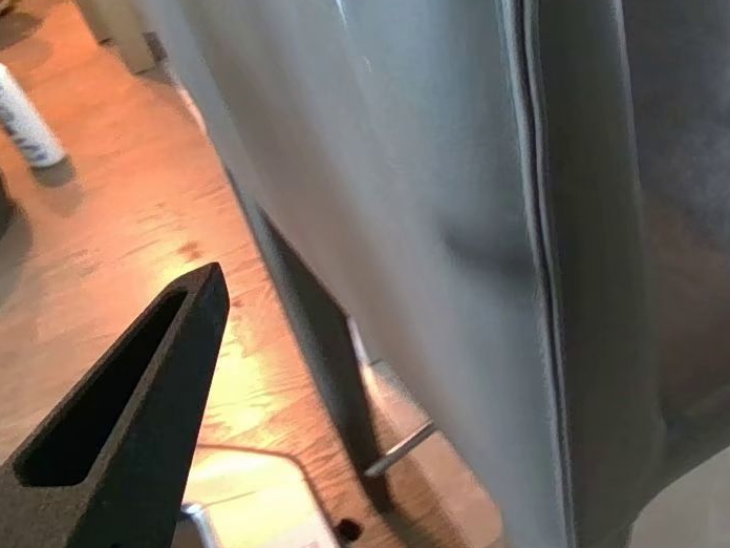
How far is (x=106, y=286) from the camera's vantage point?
4.058 feet

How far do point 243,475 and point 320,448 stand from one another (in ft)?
0.836

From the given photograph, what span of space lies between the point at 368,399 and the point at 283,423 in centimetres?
26.8

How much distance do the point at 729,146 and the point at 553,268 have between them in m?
0.237

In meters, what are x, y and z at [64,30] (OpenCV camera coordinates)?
(-0.932, -0.758, 2.248)

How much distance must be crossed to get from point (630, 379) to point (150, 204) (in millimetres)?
1315

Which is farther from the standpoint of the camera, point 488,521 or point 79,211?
point 79,211

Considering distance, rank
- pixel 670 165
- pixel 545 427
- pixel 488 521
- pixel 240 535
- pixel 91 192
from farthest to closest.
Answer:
pixel 91 192
pixel 488 521
pixel 240 535
pixel 670 165
pixel 545 427

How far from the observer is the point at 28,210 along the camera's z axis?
4.980 feet

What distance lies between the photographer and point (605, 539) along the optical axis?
22.3cm

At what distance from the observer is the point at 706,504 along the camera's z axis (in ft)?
2.325

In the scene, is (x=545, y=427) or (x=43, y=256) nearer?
(x=545, y=427)

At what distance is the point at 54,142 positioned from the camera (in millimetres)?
1649

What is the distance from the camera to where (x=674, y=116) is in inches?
13.24

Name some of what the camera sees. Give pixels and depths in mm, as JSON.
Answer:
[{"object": "bottle", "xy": [12, 110], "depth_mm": 1592}]

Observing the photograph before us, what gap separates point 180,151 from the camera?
148.6 cm

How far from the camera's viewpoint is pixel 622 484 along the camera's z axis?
20.4cm

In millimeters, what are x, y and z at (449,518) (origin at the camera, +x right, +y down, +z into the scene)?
(101, 287, 771)
